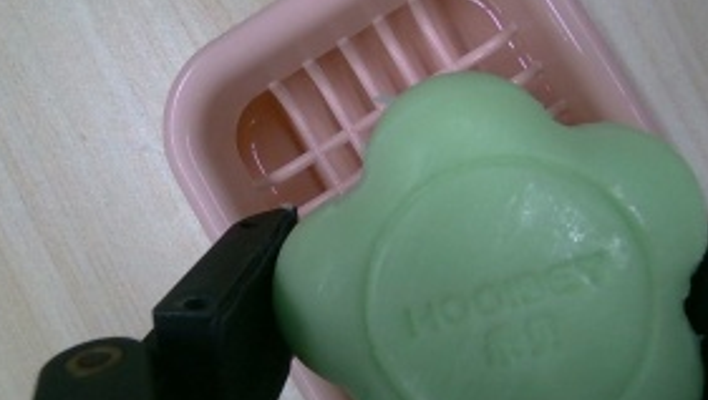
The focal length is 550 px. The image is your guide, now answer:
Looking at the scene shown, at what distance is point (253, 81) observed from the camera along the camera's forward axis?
0.113 m

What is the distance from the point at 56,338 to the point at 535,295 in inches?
5.32

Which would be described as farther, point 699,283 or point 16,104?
point 16,104

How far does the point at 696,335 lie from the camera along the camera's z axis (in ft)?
0.248

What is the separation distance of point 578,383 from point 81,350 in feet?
0.202

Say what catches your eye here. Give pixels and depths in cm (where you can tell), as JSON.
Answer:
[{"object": "pink dish", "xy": [265, 91]}, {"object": "green soap", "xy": [492, 305], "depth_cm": 6.7}]

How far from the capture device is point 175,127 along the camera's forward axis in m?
0.112

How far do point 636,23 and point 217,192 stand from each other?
0.105 metres

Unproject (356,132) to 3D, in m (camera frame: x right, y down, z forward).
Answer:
(0.001, -0.015, 0.126)

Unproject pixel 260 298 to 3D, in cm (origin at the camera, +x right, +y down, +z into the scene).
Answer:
(-1.3, 1.4, 8.0)

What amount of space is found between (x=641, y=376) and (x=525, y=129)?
3.6cm

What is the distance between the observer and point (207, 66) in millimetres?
111

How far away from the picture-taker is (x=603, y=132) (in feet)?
0.238

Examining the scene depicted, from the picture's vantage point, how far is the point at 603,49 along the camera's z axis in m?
0.099

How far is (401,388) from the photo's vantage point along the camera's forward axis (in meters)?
0.069

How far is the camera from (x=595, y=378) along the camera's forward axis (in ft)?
0.218

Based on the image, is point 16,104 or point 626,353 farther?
point 16,104

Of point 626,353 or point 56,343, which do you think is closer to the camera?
point 626,353
